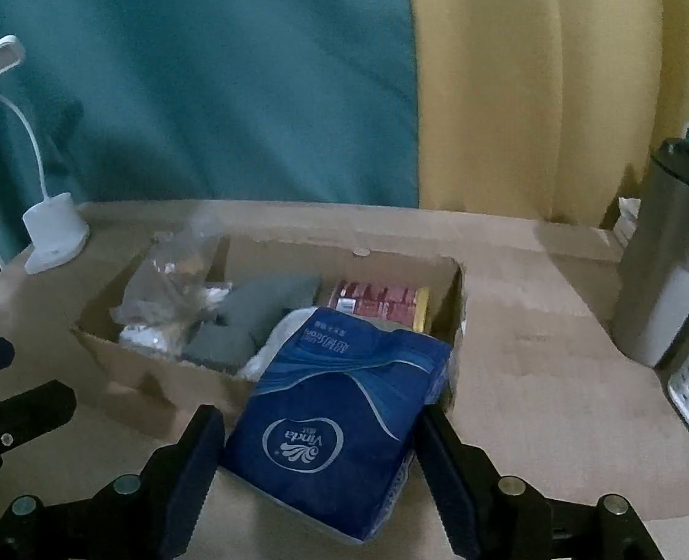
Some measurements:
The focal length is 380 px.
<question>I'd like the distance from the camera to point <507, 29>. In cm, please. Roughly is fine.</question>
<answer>27 centimeters.</answer>
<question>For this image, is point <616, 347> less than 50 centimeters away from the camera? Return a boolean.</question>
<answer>True</answer>
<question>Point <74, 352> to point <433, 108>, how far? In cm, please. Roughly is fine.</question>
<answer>43 centimeters.</answer>
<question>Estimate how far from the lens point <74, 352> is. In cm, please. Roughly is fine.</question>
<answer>28 centimeters.</answer>
